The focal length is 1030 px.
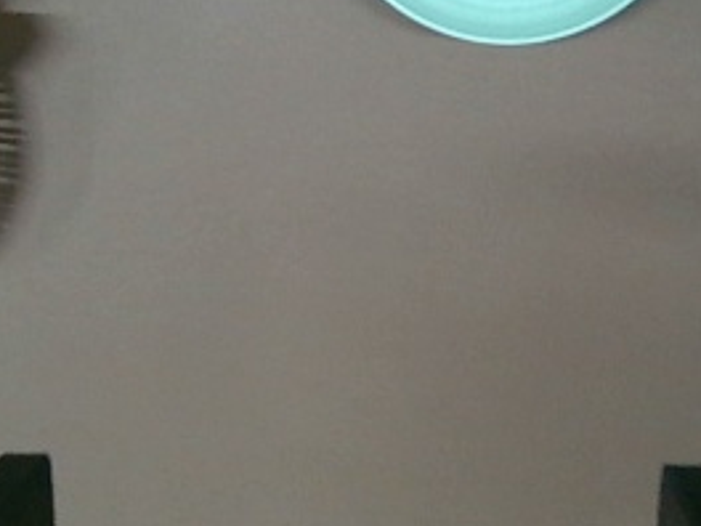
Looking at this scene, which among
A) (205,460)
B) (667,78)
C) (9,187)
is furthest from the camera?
(205,460)

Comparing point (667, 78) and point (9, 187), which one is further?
point (9, 187)

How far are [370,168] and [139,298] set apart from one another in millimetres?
163

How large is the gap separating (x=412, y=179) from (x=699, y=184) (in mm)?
161

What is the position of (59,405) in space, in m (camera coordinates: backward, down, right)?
(-0.666, 0.086, -0.179)

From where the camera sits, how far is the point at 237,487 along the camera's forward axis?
0.67m

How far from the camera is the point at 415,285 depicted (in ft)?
1.99

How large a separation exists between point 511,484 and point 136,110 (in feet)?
1.05

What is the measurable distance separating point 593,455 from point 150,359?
27.6 cm

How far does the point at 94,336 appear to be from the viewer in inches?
25.39

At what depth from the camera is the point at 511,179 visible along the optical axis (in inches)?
22.67

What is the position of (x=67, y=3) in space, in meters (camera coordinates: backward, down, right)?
(-0.567, -0.144, -0.156)

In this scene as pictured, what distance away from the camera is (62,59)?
58.0 centimetres

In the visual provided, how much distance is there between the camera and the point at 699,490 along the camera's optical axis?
0.460ft

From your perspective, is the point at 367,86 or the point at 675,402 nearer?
the point at 367,86

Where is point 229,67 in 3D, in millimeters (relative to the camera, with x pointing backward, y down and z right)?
(-571, -109, -67)

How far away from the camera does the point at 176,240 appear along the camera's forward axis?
2.015ft

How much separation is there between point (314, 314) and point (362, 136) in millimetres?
114

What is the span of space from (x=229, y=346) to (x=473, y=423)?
15.5cm

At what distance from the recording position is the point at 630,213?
0.57m

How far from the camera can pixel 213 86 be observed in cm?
57.6

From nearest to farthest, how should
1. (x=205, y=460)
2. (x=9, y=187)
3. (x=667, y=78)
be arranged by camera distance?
(x=667, y=78)
(x=9, y=187)
(x=205, y=460)

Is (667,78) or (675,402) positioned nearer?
(667,78)
